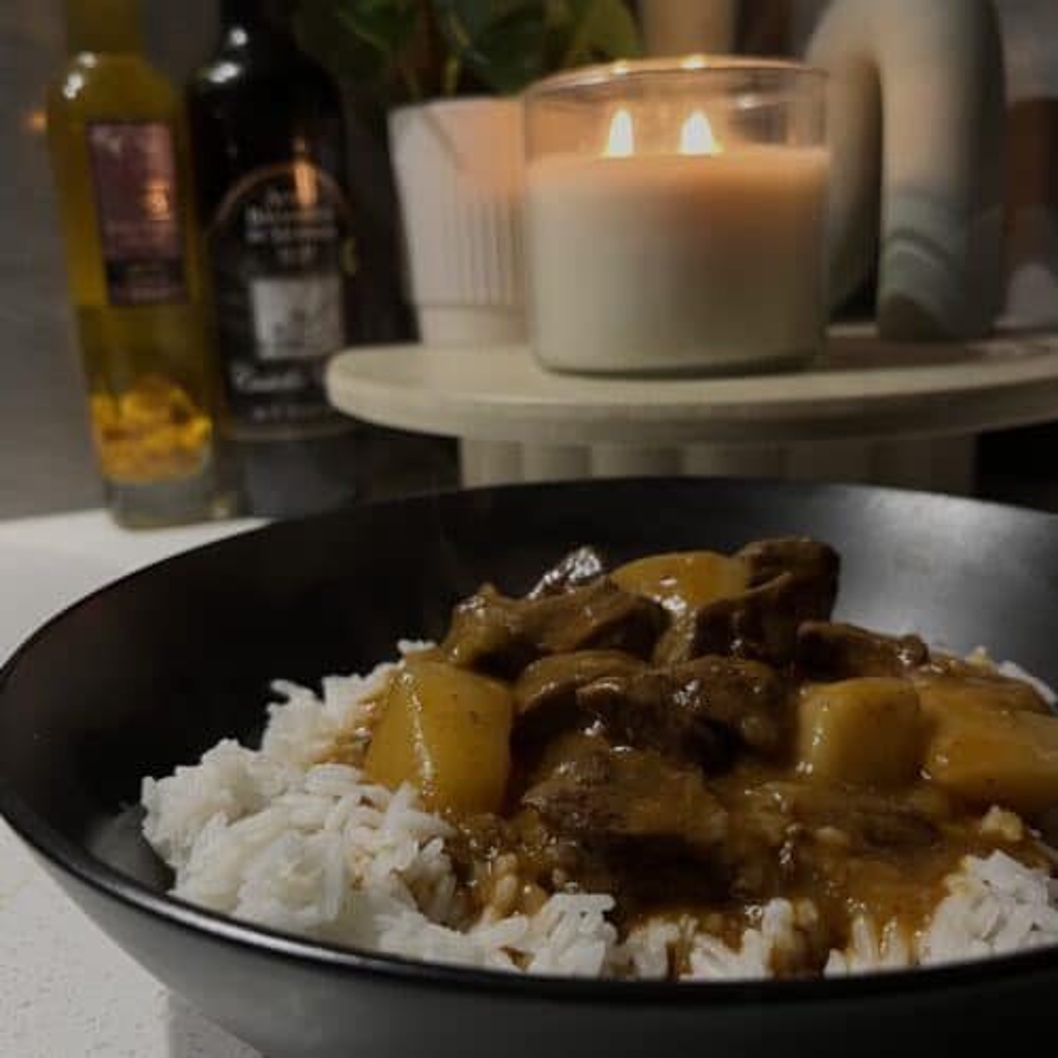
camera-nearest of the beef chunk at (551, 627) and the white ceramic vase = beef chunk
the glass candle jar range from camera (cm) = 59
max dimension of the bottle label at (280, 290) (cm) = 9
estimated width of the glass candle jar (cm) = 10
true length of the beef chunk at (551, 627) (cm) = 5
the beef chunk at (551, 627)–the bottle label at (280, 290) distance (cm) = 26
